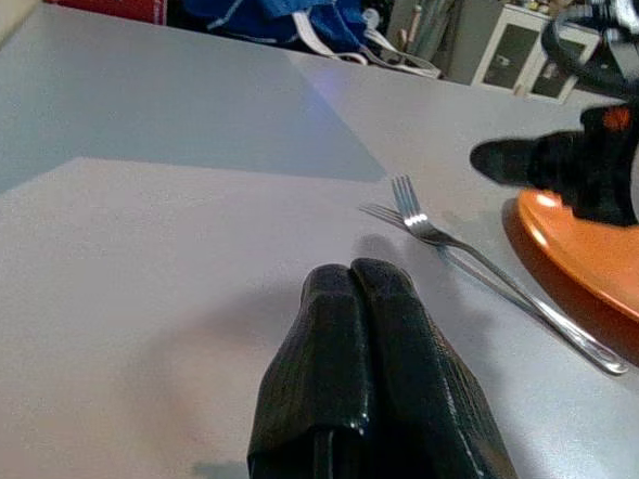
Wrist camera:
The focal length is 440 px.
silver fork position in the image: column 528, row 299
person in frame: False.
